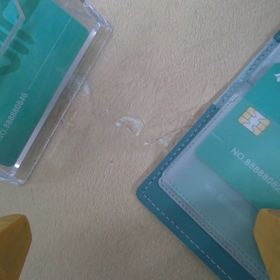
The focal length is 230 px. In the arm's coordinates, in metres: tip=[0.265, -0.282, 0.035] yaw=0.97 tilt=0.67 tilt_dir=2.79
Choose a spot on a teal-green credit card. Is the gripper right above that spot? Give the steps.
Teal-green credit card: pixel (268, 145)
Where the gripper would land: (147, 215)
Offset right in the picture ≈ 0.054 m
Offset up in the picture ≈ 0.031 m
Picture right, in the arm's axes = (cos(yaw), sin(yaw)) = (cos(0.97), sin(0.97)) = (0.565, 0.825)
Picture up, in the arm's axes = (-sin(yaw), cos(yaw)) = (-0.825, 0.565)
Move = offset right * picture right + offset up * picture up = 0.054 * (0.565, 0.825) + 0.031 * (-0.825, 0.565) = (0.005, 0.062) m
New position = tip + move = (0.265, -0.282) + (0.005, 0.062) = (0.270, -0.220) m
Distance to move = sqrt(0.005^2 + 0.062^2) = 0.062 m
Lined up (within 0.02 m)? 0.062 >= 0.02, so no
